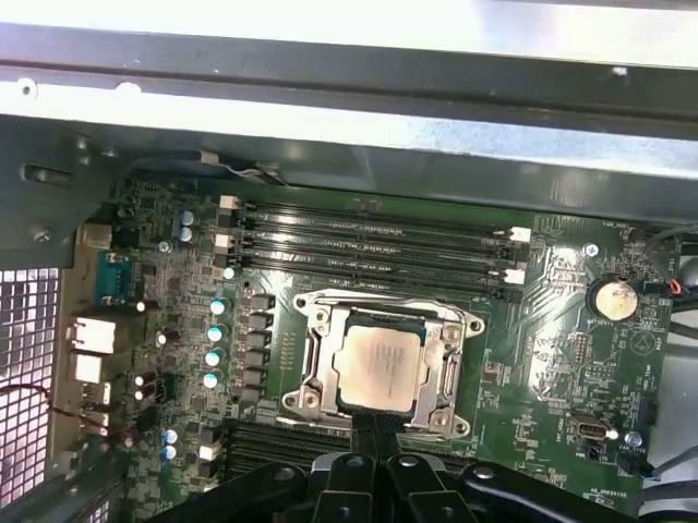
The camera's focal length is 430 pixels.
Q: Looking at this photo, is the coin battery at x=613, y=295 farther from the camera than point x=469, y=149? (yes/no)
A: yes
Q: What's the z-distance of the metal-framed socket at x=310, y=360 from the camera? Report lengths in mm. Roughly is fine.
A: roughly 238 millimeters
Q: What distance is the cpu at x=378, y=365 from the camera at? Report lengths in mm. Roughly is fine.
A: roughly 230 millimeters
Q: distance from camera to point x=550, y=413? Report lengths in mm. Roughly is fine.
A: roughly 230 millimeters
